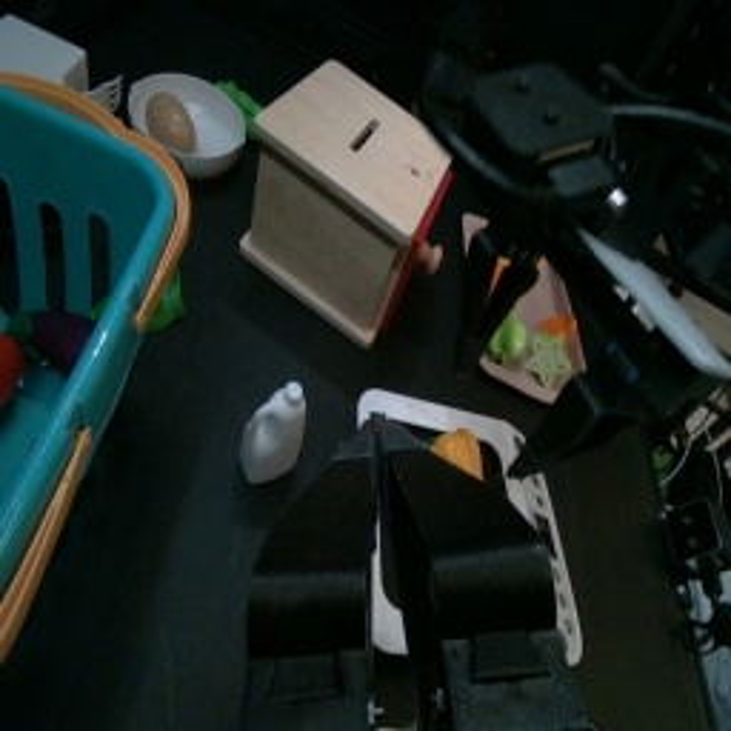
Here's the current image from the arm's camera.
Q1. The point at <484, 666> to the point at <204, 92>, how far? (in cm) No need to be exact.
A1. 56

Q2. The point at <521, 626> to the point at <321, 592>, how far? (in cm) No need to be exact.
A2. 3

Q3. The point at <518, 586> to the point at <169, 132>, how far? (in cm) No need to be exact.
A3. 48

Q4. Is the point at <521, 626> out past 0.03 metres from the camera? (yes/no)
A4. yes

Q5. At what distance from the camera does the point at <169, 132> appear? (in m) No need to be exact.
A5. 0.44

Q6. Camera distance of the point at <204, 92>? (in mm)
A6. 510

